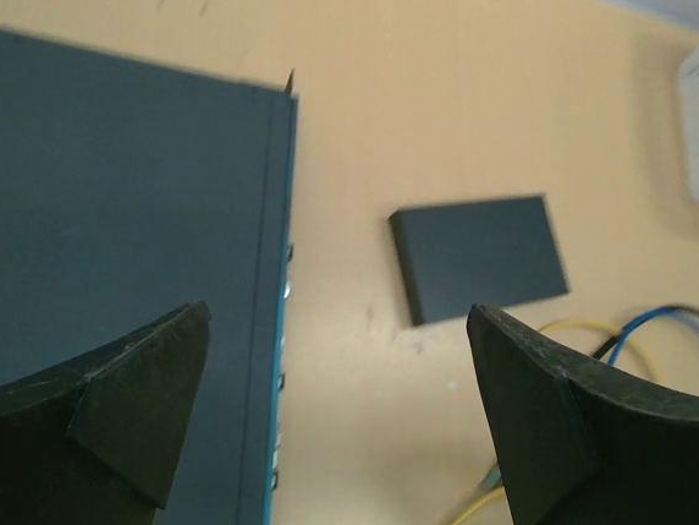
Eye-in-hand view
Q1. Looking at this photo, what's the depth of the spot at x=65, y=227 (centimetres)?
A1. The depth is 29.7 centimetres.

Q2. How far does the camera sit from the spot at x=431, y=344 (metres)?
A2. 0.410 metres or so.

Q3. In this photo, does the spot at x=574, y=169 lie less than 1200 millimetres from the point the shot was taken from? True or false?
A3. true

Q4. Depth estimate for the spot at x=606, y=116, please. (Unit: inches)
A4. 21.5 inches from the camera.

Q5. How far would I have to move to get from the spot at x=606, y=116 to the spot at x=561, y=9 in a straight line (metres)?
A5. Around 0.143 metres, point to point.

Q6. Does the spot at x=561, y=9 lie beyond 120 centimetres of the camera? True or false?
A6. false

